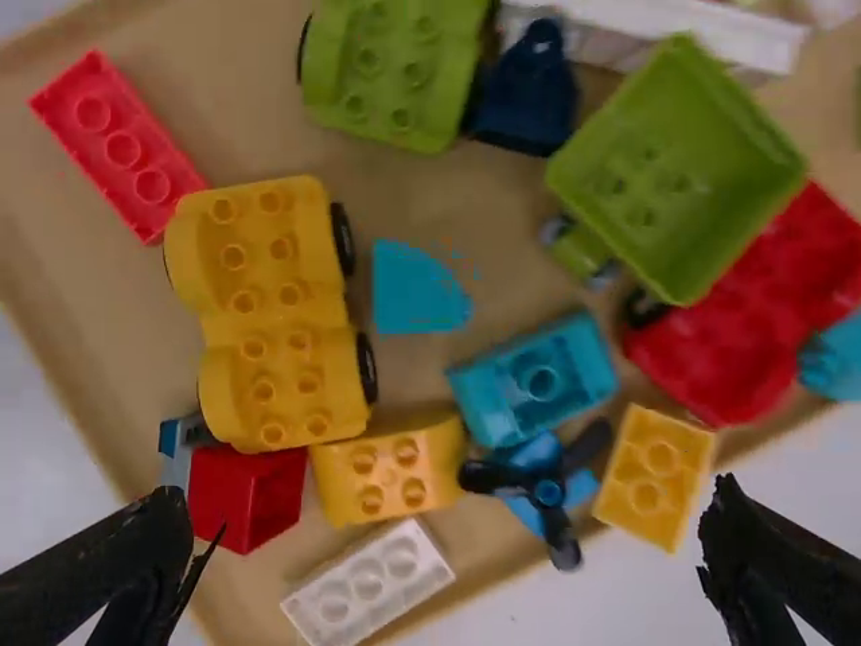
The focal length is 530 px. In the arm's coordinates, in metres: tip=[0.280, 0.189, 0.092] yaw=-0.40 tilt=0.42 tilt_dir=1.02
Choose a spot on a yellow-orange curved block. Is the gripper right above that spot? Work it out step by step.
Yellow-orange curved block: pixel (389, 471)
Where the gripper would land: (423, 399)
Offset right in the image ≈ -0.014 m
Offset up in the image ≈ -0.024 m
Image right, in the arm's axes = (cos(yaw), sin(yaw)) = (cos(-0.40), sin(-0.40)) = (0.921, -0.389)
Image up, in the arm's axes = (-sin(yaw), cos(yaw)) = (0.389, 0.921)
Move = offset right × image right + offset up × image up = -0.014 × (0.921, -0.389) + (-0.024) × (0.389, 0.921) = (-0.022, -0.017) m
Goal = tip + move = (0.280, 0.189) + (-0.022, -0.017) = (0.258, 0.172) m
Distance to move = √((-0.022)² + (-0.017)²) = 0.028 m
Lined up (within 0.02 m)? 0.028 ≥ 0.02, so no
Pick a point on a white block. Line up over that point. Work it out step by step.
White block: pixel (370, 586)
Where the gripper would land: (423, 399)
Offset right in the image ≈ -0.023 m
Offset up in the image ≈ -0.075 m
Image right, in the arm's axes = (cos(yaw), sin(yaw)) = (cos(-0.40), sin(-0.40)) = (0.921, -0.389)
Image up, in the arm's axes = (-sin(yaw), cos(yaw)) = (0.389, 0.921)
Move = offset right × image right + offset up × image up = -0.023 × (0.921, -0.389) + (-0.075) × (0.389, 0.921) = (-0.050, -0.060) m
Goal = tip + move = (0.280, 0.189) + (-0.050, -0.060) = (0.230, 0.129) m
Distance to move = √((-0.050)² + (-0.060)²) = 0.078 m
Lined up before the move (within 0.02 m)? 0.078 ≥ 0.02, so no
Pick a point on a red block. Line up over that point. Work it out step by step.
Red block: pixel (119, 147)
Where the gripper would land: (423, 399)
Offset right in the image ≈ -0.114 m
Offset up in the image ≈ 0.100 m
Image right, in the arm's axes = (cos(yaw), sin(yaw)) = (cos(-0.40), sin(-0.40)) = (0.921, -0.389)
Image up, in the arm's axes = (-sin(yaw), cos(yaw)) = (0.389, 0.921)
Move = offset right × image right + offset up × image up = -0.114 × (0.921, -0.389) + 0.100 × (0.389, 0.921) = (-0.066, 0.136) m
Goal = tip + move = (0.280, 0.189) + (-0.066, 0.136) = (0.214, 0.325) m
Distance to move = √((-0.066)² + 0.136²) = 0.151 m
Lined up before the move (within 0.02 m)? 0.151 ≥ 0.02, so no
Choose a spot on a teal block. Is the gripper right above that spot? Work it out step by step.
Teal block: pixel (534, 381)
Where the gripper would land: (423, 399)
Offset right in the image ≈ 0.041 m
Offset up in the image ≈ 0.010 m
Image right, in the arm's axes = (cos(yaw), sin(yaw)) = (cos(-0.40), sin(-0.40)) = (0.921, -0.389)
Image up, in the arm's axes = (-sin(yaw), cos(yaw)) = (0.389, 0.921)
Move = offset right × image right + offset up × image up = 0.041 × (0.921, -0.389) + 0.010 × (0.389, 0.921) = (0.042, -0.007) m
Goal = tip + move = (0.280, 0.189) + (0.042, -0.007) = (0.322, 0.182) m
Distance to move = √(0.042² + (-0.007)²) = 0.043 m
Lined up (within 0.02 m)? 0.043 ≥ 0.02, so no
